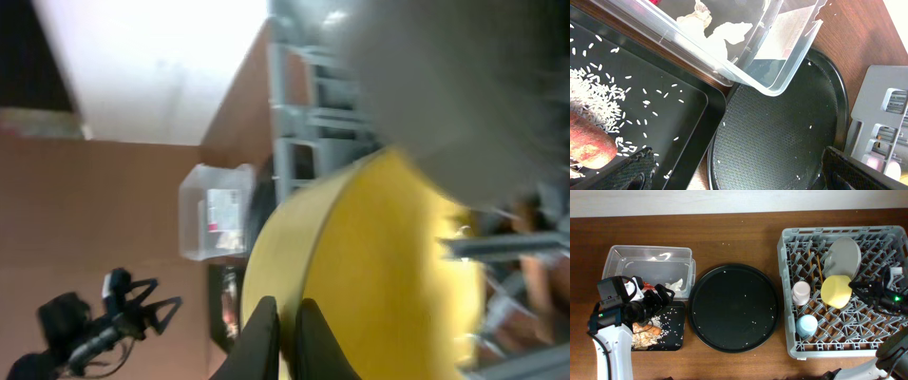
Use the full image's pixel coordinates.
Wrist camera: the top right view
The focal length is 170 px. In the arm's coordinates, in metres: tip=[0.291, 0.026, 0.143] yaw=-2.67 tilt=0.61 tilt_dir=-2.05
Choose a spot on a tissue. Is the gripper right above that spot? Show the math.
Tissue: pixel (723, 36)
Going straight down, the gripper lands at: (681, 108)
Offset right in the image ≈ 0.050 m
Offset up in the image ≈ 0.094 m
Image right, in the arm's axes = (cos(yaw), sin(yaw)) = (cos(-2.67), sin(-2.67)) = (-0.891, -0.454)
Image up, in the arm's axes = (-sin(yaw), cos(yaw)) = (0.454, -0.891)
Move = offset right · image right + offset up · image up = 0.050 · (-0.891, -0.454) + 0.094 · (0.454, -0.891) = (-0.002, -0.106) m
Target = tip + move = (0.291, 0.026) + (-0.002, -0.106) = (0.289, -0.080) m
Distance to move = √((-0.002)² + (-0.106)²) = 0.106 m
Lined up (within 0.02 m)? 0.106 ≥ 0.02, so no
